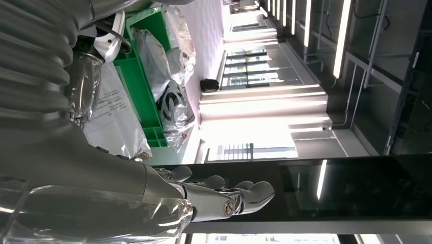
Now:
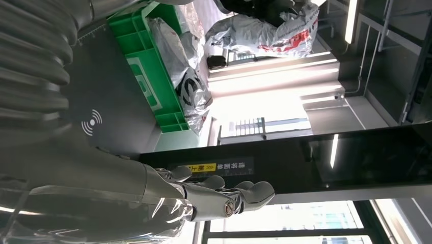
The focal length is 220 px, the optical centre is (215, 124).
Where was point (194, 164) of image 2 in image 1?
hidden
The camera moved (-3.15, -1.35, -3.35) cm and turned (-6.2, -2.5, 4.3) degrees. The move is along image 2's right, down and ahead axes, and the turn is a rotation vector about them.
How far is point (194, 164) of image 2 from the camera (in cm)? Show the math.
Same point in image 1: hidden, so can't triangulate
Depth ≈ 52.0 cm
